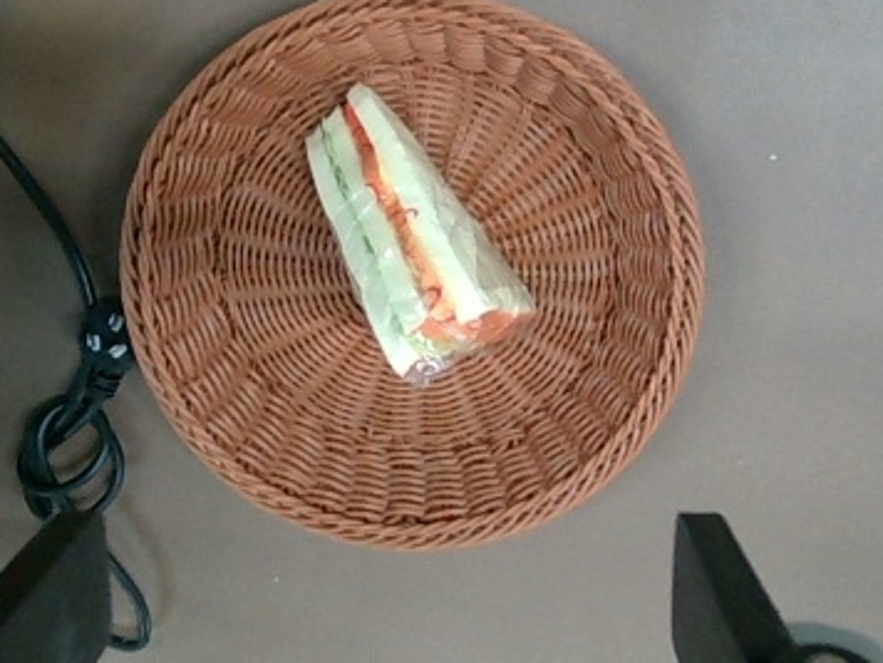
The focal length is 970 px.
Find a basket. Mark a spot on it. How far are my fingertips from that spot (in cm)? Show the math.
Where the fingertips would meet: pixel (399, 527), depth ≈ 16.3 cm
Basket: pixel (229, 430), depth ≈ 51.5 cm
Forward = object depth − fingertip depth = 51.5 − 16.3 = 35.2 cm
Right of the fingertips ≈ -11.7 cm
Down from the fingertips ≈ 6.1 cm
Distance = √(forward² + right² + down²) = √(35.2² + (-11.7)² + 6.1²) = 37.6 cm
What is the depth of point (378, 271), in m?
0.436
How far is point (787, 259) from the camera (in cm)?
53.3
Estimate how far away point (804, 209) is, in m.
0.526
